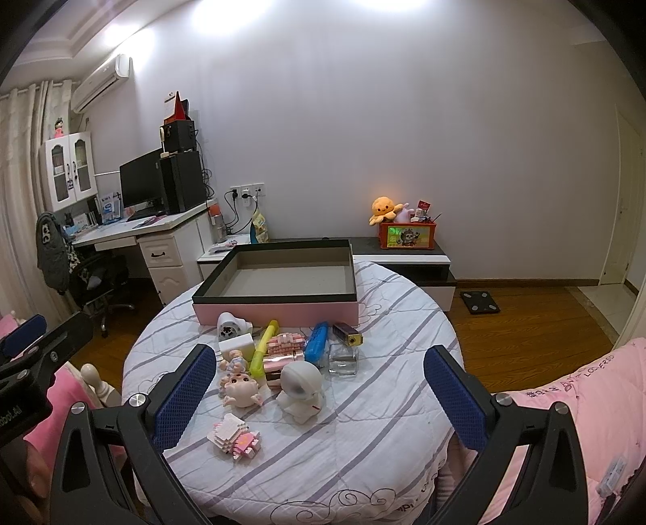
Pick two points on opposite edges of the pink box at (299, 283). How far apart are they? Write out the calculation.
Actual span: about 29.3 cm
Edges: (201, 285), (355, 282)
Span in pixels = sqrt((355 - 201)^2 + (285 - 282)^2) = 154 px
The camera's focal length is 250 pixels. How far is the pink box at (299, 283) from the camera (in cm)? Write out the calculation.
Depth = focal length * actual span / span in pixels = 250 * 29.3 / 154 = 47.6 cm
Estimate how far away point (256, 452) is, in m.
0.206
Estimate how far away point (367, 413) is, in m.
0.244
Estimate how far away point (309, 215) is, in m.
1.565
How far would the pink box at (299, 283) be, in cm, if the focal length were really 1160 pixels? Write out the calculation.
Depth = focal length * actual span / span in pixels = 1160 * 29.3 / 154 = 220.7 cm
